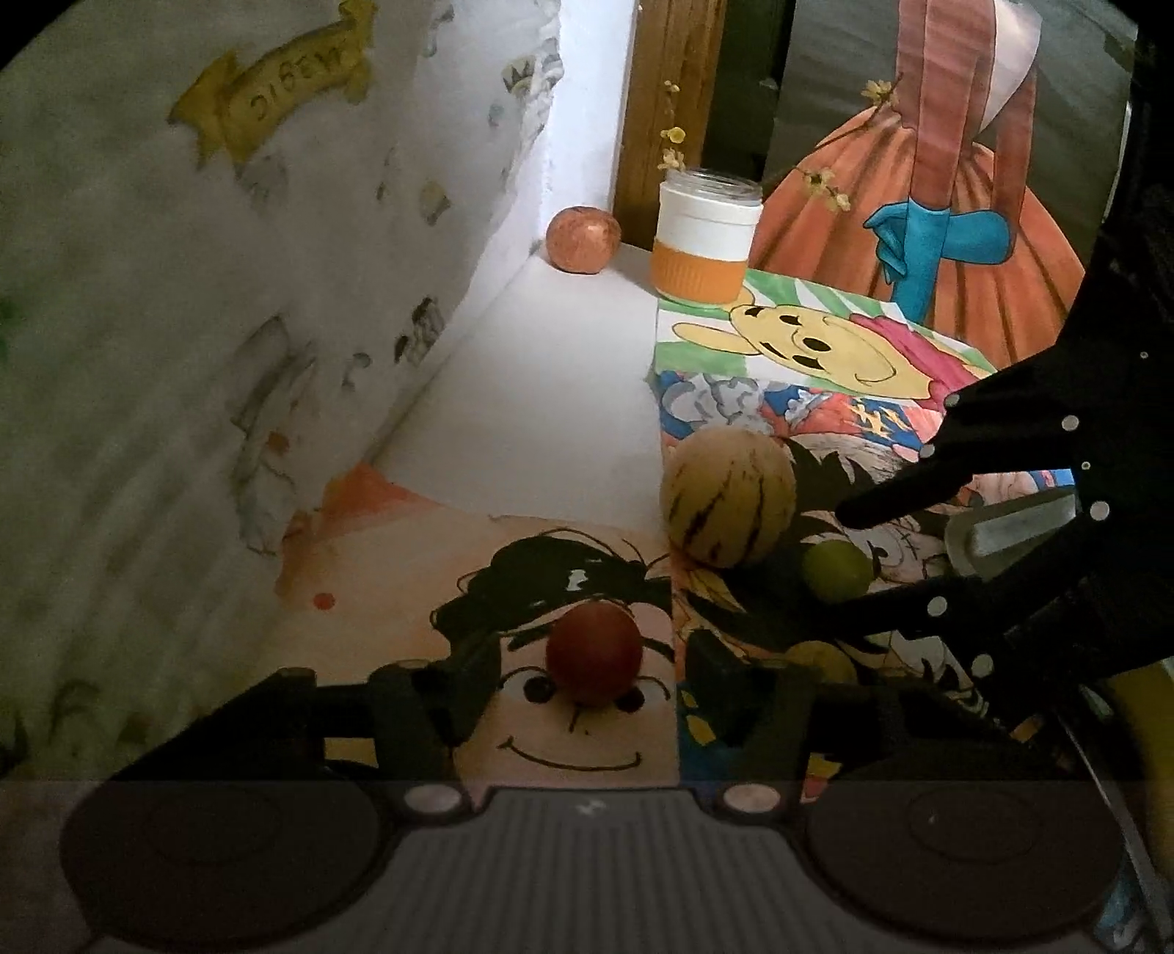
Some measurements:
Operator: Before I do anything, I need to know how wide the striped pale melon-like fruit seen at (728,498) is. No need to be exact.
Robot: approx. 51 millimetres
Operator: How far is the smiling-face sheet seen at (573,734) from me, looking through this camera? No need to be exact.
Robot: approx. 152 millimetres
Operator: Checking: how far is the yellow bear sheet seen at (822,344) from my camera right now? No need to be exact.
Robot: approx. 404 millimetres
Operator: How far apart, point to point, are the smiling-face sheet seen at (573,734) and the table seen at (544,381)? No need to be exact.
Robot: approx. 204 millimetres
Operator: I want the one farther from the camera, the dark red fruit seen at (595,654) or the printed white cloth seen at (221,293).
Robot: the dark red fruit
